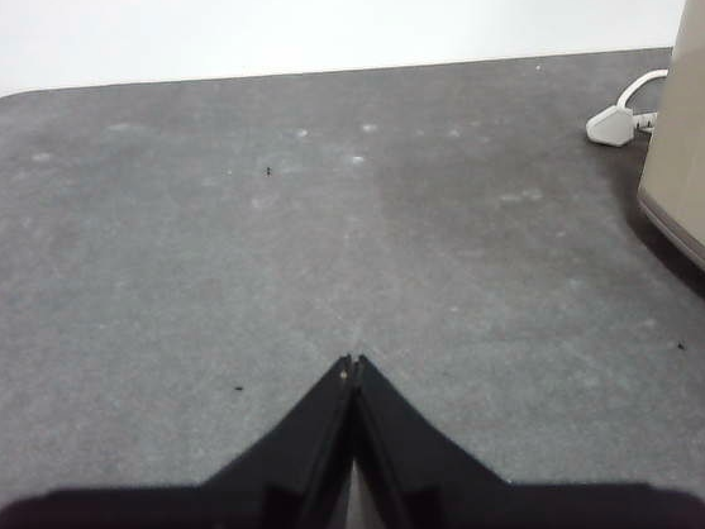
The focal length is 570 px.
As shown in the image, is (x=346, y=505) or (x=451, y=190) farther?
(x=451, y=190)

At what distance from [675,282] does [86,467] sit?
317mm

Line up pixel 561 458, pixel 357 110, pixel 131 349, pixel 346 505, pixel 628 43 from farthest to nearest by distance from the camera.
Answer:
pixel 628 43 → pixel 357 110 → pixel 131 349 → pixel 561 458 → pixel 346 505

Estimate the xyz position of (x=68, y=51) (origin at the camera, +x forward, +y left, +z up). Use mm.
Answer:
(674, 331, 250)

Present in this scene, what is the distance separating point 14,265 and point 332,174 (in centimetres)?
23.5

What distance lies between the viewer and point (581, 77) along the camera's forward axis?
63.6 centimetres

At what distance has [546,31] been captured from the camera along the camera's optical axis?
0.711 m

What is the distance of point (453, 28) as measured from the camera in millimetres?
700

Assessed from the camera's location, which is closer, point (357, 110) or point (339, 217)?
point (339, 217)

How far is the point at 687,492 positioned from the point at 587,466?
0.036 meters

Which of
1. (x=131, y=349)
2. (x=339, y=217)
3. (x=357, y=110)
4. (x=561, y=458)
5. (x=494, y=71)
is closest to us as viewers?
(x=561, y=458)

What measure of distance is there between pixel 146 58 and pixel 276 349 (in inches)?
20.67

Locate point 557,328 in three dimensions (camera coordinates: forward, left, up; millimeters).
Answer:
(303, -108, -34)

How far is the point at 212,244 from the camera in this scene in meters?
0.386

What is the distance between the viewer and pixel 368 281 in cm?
34.4

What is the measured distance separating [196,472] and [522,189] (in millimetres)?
306

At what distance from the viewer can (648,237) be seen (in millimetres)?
369

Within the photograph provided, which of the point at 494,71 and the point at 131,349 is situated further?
the point at 494,71

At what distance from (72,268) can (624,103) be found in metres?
0.505

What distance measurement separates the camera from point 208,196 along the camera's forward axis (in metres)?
0.444

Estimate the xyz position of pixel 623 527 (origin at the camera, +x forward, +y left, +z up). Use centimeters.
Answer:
(5.3, -2.5, -2.4)

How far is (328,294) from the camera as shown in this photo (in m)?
0.335

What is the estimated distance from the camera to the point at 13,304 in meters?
0.342
